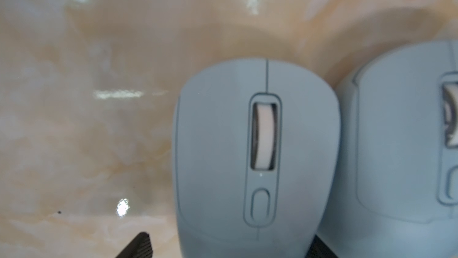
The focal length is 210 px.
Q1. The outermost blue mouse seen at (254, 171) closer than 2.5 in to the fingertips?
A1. Yep.

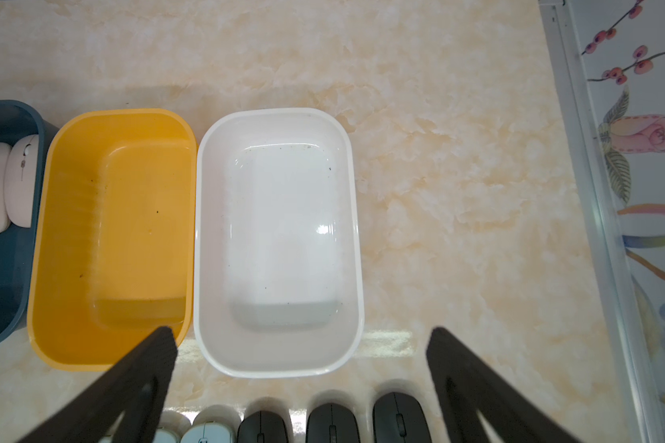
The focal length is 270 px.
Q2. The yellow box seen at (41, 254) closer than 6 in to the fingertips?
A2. Nope.

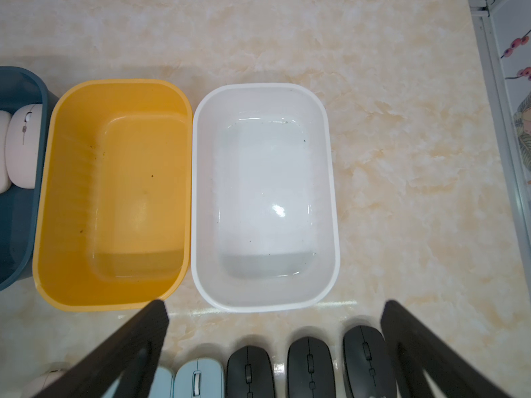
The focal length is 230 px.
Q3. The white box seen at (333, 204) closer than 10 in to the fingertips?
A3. Yep.

